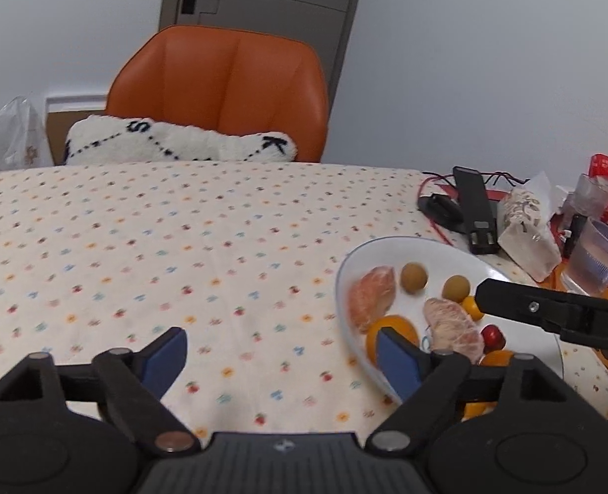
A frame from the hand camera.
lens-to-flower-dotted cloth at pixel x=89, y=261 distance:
27.2cm
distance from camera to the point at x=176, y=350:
12.8cm
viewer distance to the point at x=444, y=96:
113.2cm
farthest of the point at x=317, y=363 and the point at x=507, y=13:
the point at x=507, y=13
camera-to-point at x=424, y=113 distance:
123.2cm
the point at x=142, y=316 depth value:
24.5cm
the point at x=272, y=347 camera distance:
25.2cm
